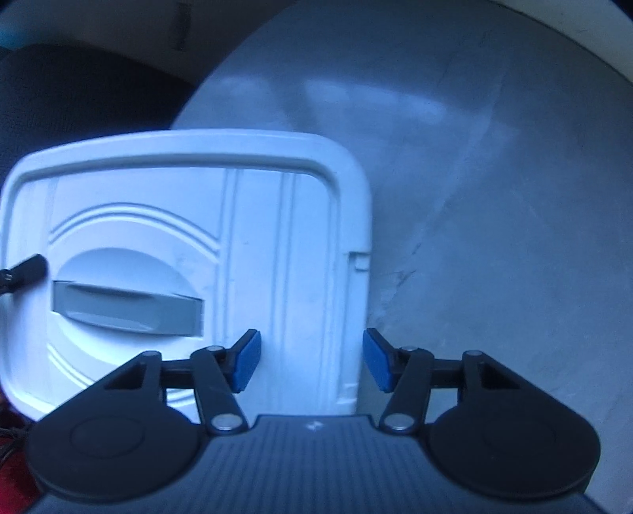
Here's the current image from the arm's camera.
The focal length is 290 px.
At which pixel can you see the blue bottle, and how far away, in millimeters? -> I can't find the blue bottle in this picture.
